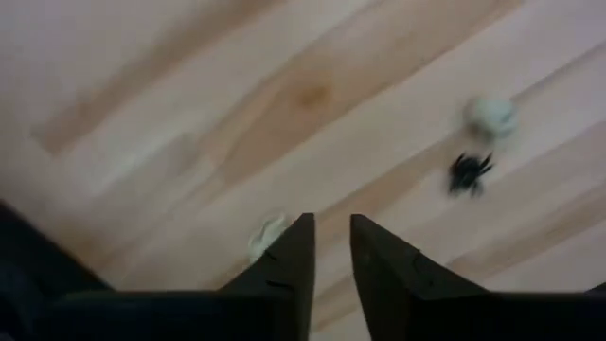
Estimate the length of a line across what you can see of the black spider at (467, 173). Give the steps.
Actual size ≈ 2.3 cm
Opposite edges: (449, 173), (484, 174)
Apparent size = √((484 - 449)² + (174 - 173)²) = 35 px
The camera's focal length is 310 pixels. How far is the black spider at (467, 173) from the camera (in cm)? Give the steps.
Distance from the camera = focal length · actual size / apparent size = 310 · 2.3 / 35 = 20.4 cm
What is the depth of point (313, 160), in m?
0.182
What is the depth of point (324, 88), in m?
0.165
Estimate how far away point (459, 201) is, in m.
0.200
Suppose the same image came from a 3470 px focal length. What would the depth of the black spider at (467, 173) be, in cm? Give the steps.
Distance from the camera = focal length · actual size / apparent size = 3470 · 2.3 / 35 = 228.0 cm
